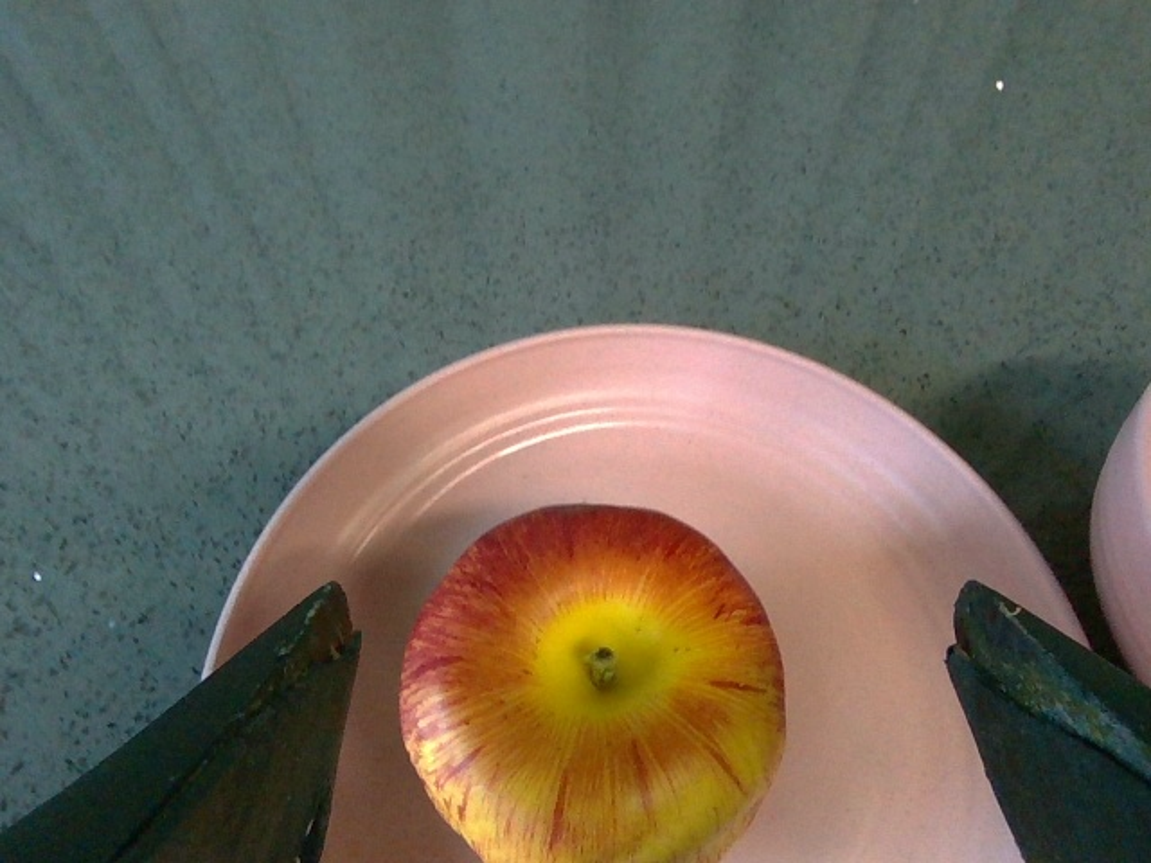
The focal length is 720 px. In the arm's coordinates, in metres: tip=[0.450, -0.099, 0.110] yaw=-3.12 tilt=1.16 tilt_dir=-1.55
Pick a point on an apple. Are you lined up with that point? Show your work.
Apple: pixel (594, 669)
Spot straight below the gripper: (626, 653)
Offset right in the image: about -0.006 m
Offset up in the image: about -0.003 m
Image right, in the arm's axes = (cos(yaw), sin(yaw)) = (cos(-3.12), sin(-3.12)) = (-1.000, -0.022)
Image up, in the arm's axes = (-sin(yaw), cos(yaw)) = (0.022, -1.000)
Move = offset right * image right + offset up * image up = -0.006 * (-1.000, -0.022) + (-0.003) * (0.022, -1.000) = (0.006, 0.003) m
Goal = tip + move = (0.450, -0.099) + (0.006, 0.003) = (0.456, -0.096) m
Distance to move = sqrt(0.006^2 + 0.003^2) = 0.007 m
Lined up (within 0.02 m)? 0.007 < 0.02, so yes
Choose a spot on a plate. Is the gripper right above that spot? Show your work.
Plate: pixel (856, 525)
Spot straight below the gripper: (626, 653)
Offset right in the image: about 0.069 m
Offset up in the image: about 0.058 m
Image right, in the arm's axes = (cos(yaw), sin(yaw)) = (cos(-3.12), sin(-3.12)) = (-1.000, -0.022)
Image up, in the arm's axes = (-sin(yaw), cos(yaw)) = (0.022, -1.000)
Move = offset right * image right + offset up * image up = 0.069 * (-1.000, -0.022) + 0.058 * (0.022, -1.000) = (-0.068, -0.060) m
Goal = tip + move = (0.450, -0.099) + (-0.068, -0.060) = (0.382, -0.159) m
Distance to move = sqrt((-0.068)^2 + (-0.060)^2) = 0.091 m
Lined up (within 0.02 m)? 0.091 >= 0.02, so no
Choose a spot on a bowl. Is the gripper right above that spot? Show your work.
Bowl: pixel (1121, 507)
Spot straight below the gripper: (626, 653)
Offset right in the image: about 0.110 m
Offset up in the image: about 0.038 m
Image right, in the arm's axes = (cos(yaw), sin(yaw)) = (cos(-3.12), sin(-3.12)) = (-1.000, -0.022)
Image up, in the arm's axes = (-sin(yaw), cos(yaw)) = (0.022, -1.000)
Move = offset right * image right + offset up * image up = 0.110 * (-1.000, -0.022) + 0.038 * (0.022, -1.000) = (-0.109, -0.040) m
Goal = tip + move = (0.450, -0.099) + (-0.109, -0.040) = (0.341, -0.139) m
Distance to move = sqrt((-0.109)^2 + (-0.040)^2) = 0.116 m
Lined up (within 0.02 m)? 0.116 >= 0.02, so no
